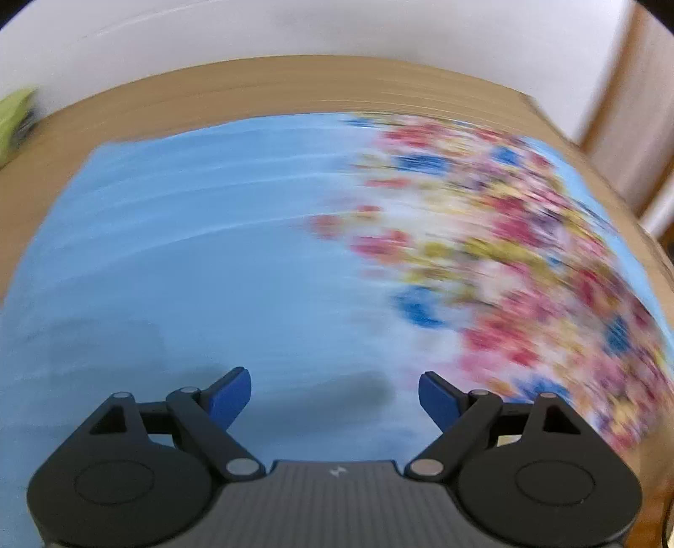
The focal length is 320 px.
Of the spot at <343, 205> and the spot at <216, 378>, the shallower in depth is the spot at <216, 378>.
Looking at the spot at <381, 171> and the spot at <382, 352>, the camera sits closer to the spot at <382, 352>.
Of the spot at <510, 69> and the spot at <374, 116>, the one nearer the lens is the spot at <374, 116>.
The vector from the spot at <343, 205> to the spot at <216, 378> has a length of 16.7 cm.
